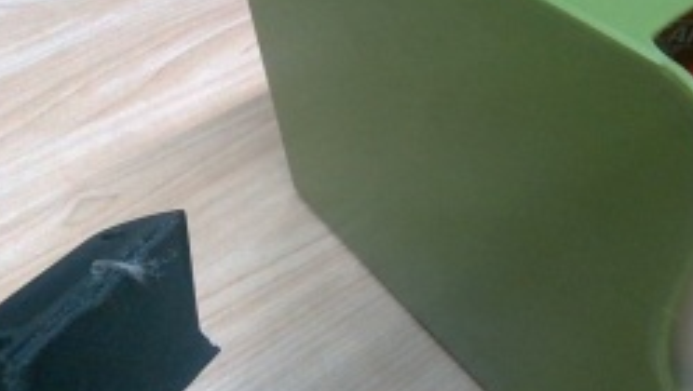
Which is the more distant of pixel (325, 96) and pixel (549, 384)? pixel (325, 96)
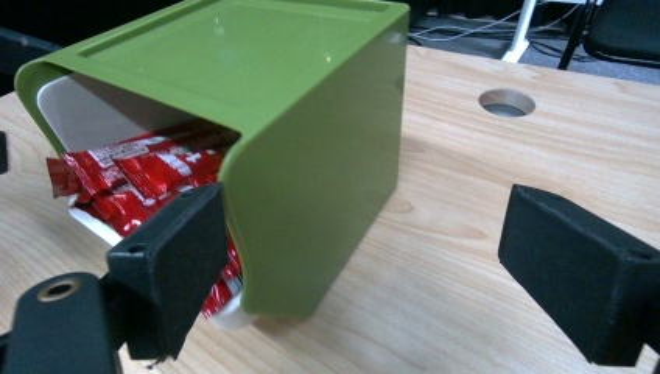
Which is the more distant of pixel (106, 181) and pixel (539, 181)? pixel (539, 181)
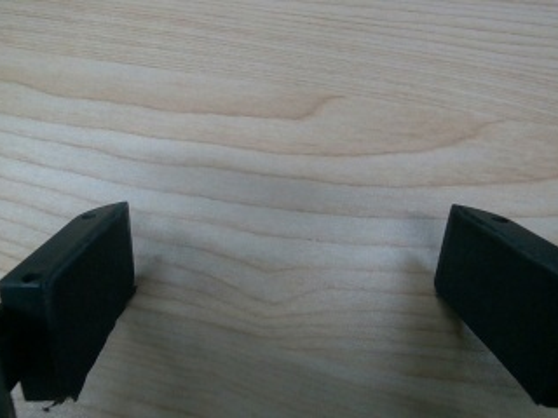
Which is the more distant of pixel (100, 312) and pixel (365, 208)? pixel (365, 208)
